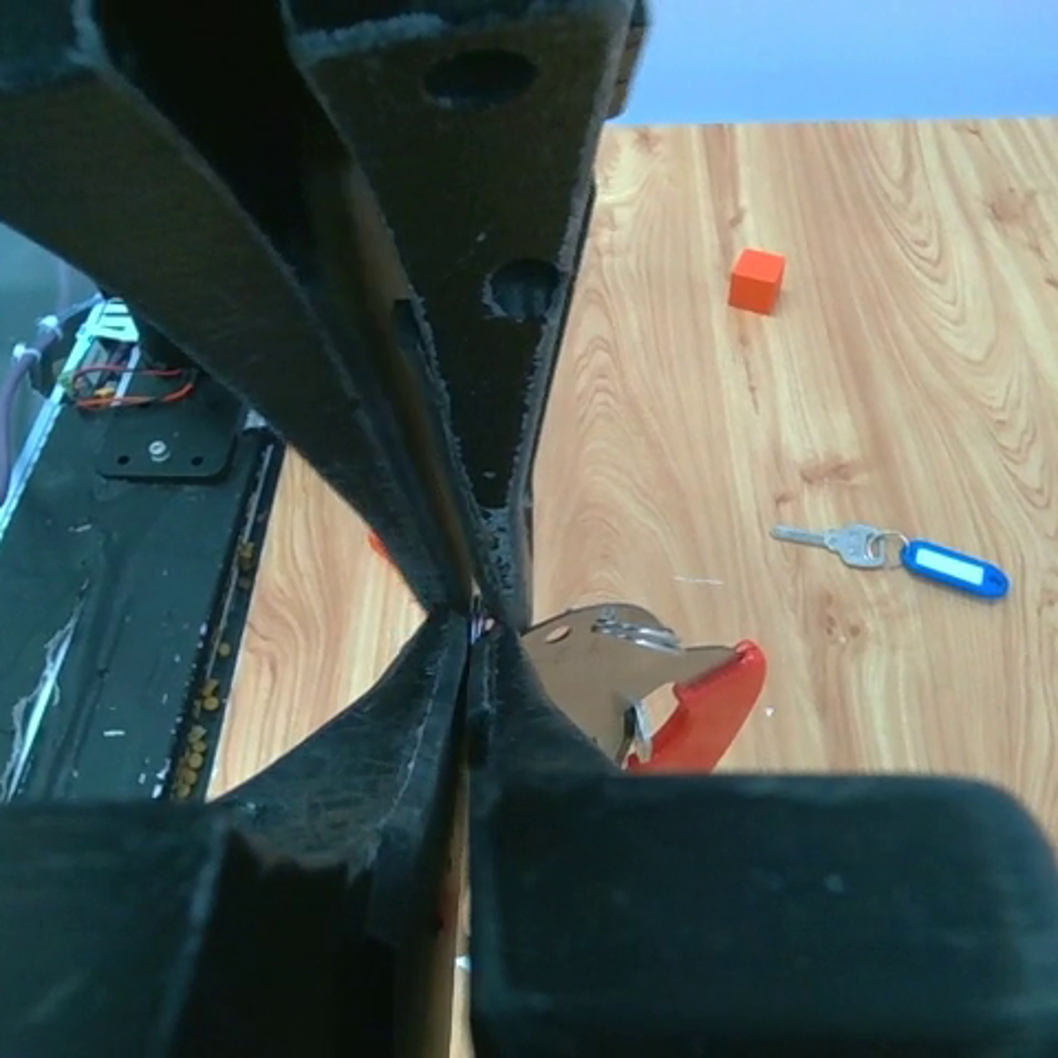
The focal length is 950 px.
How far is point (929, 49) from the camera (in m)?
0.688
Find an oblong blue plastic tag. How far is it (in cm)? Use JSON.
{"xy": [937, 563], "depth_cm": 43.5}
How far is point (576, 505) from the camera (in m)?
0.477
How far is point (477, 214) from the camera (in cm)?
8.3
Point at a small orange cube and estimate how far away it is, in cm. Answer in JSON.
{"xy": [763, 265], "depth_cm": 54.5}
